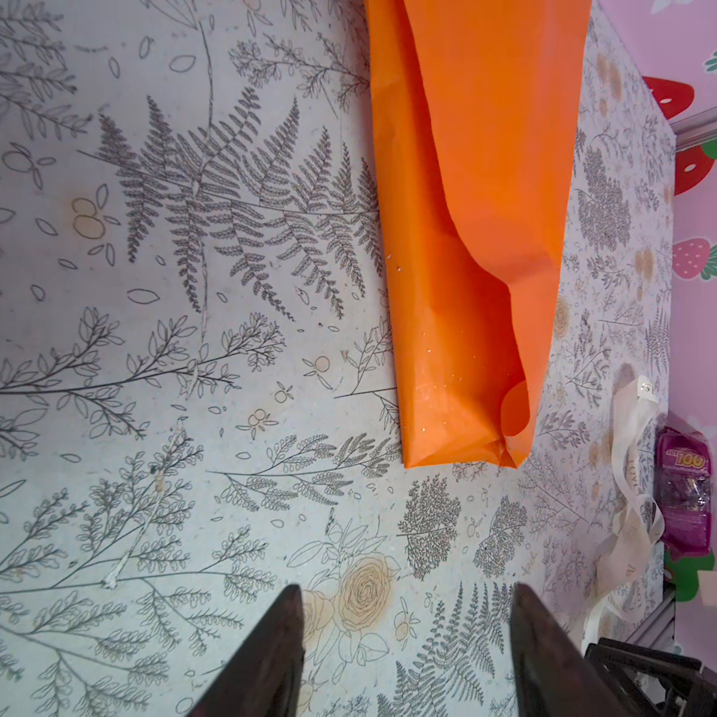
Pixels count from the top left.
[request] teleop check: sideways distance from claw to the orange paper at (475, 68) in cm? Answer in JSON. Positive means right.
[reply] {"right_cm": 3.9}
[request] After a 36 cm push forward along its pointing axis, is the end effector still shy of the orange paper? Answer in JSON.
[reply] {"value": false}
